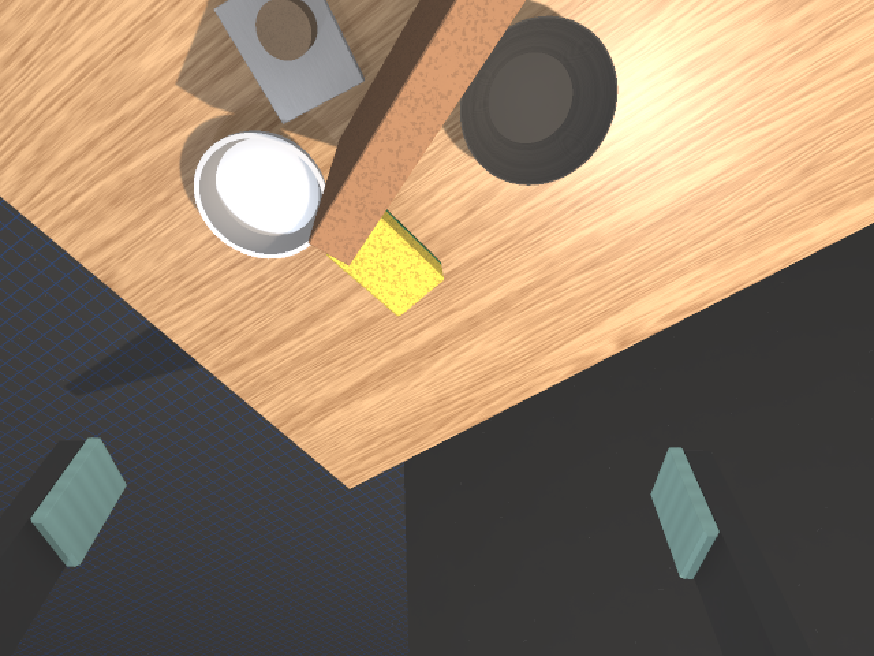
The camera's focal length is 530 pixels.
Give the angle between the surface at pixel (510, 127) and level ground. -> 0 deg
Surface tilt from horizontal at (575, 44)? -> 49 deg
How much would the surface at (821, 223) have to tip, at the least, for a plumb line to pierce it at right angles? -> 0 deg
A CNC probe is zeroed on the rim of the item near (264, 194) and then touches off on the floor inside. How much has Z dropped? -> 0.025 m
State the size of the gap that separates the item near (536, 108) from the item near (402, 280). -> 0.089 m
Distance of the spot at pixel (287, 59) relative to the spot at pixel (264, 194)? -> 0.124 m
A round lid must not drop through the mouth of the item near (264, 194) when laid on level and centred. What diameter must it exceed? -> 0.097 m
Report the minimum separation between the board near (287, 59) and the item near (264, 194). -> 0.009 m
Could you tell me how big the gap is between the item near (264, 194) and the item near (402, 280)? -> 0.015 m
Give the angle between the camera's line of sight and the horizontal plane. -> 56 deg
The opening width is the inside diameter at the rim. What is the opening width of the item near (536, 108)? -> 0.117 m
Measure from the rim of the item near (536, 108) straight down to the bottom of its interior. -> 0.029 m
